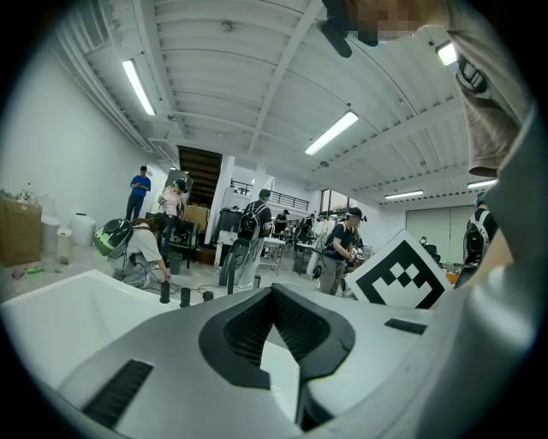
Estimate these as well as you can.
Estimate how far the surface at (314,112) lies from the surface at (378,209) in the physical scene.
The distance separating the surface at (378,209) and the surface at (314,112) is roughly 4.89 metres.

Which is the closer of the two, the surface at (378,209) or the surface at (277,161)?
Measured from the camera, the closer of the surface at (378,209) and the surface at (277,161) is the surface at (277,161).

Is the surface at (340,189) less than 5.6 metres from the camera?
yes

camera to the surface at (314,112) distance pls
The distance from the camera to the surface at (314,112) comes out to 1.66 metres.

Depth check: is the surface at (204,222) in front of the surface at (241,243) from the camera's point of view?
no

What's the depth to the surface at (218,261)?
Judging by eye, the surface at (218,261) is 2.18 metres from the camera.

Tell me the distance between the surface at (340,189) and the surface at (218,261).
Between the surface at (340,189) and the surface at (218,261), the distance is 4.09 metres.

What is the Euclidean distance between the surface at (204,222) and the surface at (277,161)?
As the crow flies, the surface at (204,222) to the surface at (277,161) is 2.36 metres.

